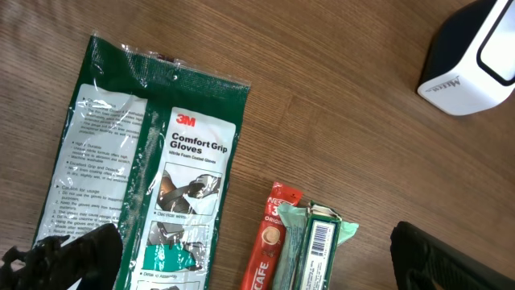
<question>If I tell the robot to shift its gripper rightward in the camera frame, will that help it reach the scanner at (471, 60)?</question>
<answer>Yes</answer>
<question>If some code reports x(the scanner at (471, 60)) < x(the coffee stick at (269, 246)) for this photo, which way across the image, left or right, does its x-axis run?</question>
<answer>Left</answer>
